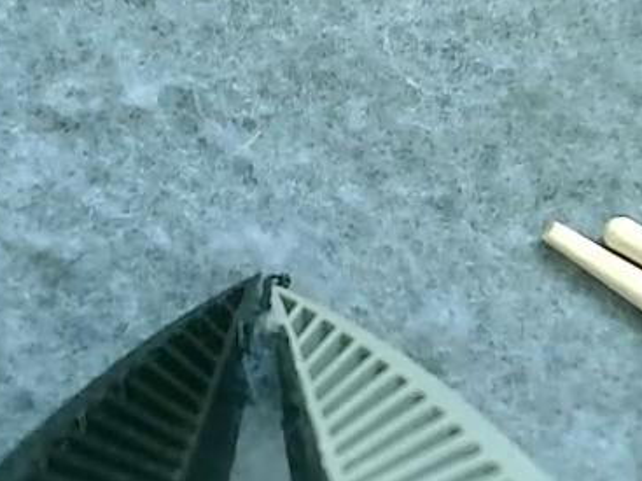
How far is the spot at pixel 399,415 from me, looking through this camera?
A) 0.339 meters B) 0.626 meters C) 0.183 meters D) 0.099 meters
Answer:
D)
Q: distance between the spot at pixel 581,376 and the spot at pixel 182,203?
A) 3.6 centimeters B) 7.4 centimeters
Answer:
B)
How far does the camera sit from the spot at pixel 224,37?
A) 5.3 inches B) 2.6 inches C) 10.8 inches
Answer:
A)
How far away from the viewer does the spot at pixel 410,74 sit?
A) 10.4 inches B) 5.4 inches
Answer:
B)
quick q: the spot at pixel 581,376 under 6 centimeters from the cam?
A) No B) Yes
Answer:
A)
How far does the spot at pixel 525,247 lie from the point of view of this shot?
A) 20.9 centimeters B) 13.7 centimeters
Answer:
B)
